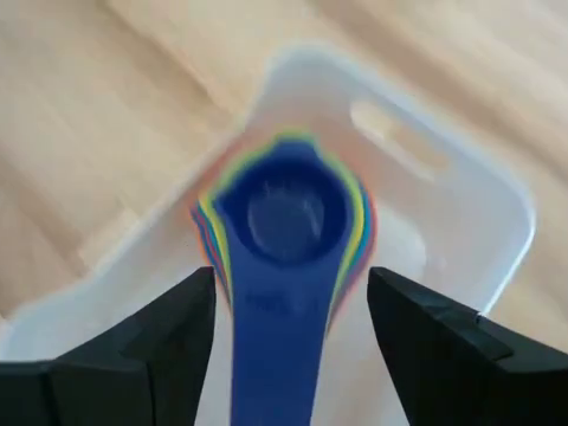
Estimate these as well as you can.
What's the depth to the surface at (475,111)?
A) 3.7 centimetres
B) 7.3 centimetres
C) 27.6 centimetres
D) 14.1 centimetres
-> C)
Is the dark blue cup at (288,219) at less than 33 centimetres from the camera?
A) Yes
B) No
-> A)
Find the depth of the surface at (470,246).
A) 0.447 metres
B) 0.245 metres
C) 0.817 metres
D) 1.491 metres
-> B)
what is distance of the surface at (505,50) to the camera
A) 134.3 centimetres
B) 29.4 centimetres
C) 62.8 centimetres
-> B)
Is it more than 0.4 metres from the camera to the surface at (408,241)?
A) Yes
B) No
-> B)
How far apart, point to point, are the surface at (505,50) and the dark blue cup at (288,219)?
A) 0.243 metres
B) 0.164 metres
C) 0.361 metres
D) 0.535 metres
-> A)
